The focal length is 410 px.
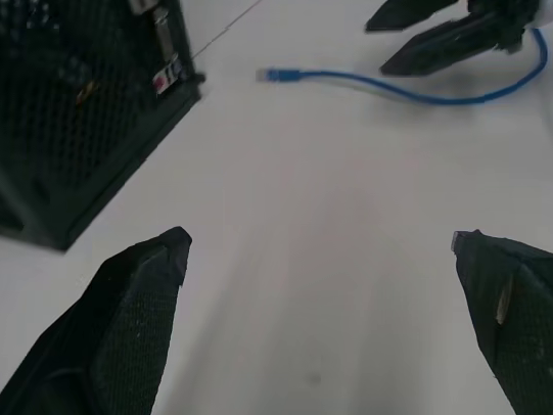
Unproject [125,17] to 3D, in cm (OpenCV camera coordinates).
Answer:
(-9.7, -12.2, 26.0)

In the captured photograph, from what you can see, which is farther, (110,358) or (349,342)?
(349,342)

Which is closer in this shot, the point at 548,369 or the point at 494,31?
the point at 548,369

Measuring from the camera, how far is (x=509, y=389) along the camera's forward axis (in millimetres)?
75

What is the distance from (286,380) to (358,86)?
0.859ft

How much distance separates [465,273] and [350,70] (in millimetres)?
314

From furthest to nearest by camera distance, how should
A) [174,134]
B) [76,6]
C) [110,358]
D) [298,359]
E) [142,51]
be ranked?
1. [174,134]
2. [142,51]
3. [76,6]
4. [298,359]
5. [110,358]

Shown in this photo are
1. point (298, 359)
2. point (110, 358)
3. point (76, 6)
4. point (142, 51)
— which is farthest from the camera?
point (142, 51)

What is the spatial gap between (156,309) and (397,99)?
0.30 meters

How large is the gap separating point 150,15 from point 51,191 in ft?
0.46

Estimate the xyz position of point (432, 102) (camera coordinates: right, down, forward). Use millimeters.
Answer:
(128, -85, 325)

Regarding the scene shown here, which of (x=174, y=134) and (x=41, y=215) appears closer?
(x=41, y=215)

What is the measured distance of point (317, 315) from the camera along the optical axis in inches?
7.86

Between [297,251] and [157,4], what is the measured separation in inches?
8.00

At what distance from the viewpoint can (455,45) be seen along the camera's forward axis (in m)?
0.24

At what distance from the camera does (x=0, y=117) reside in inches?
7.61

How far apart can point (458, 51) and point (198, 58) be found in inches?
10.24

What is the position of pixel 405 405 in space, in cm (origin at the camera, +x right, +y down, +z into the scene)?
(5.4, 8.3, 16.6)

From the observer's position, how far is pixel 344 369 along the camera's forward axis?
0.589ft

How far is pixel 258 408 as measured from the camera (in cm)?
16.8

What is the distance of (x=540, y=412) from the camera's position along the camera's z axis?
0.07 m

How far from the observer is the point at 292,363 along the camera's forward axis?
0.18 metres

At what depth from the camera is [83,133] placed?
0.25 meters
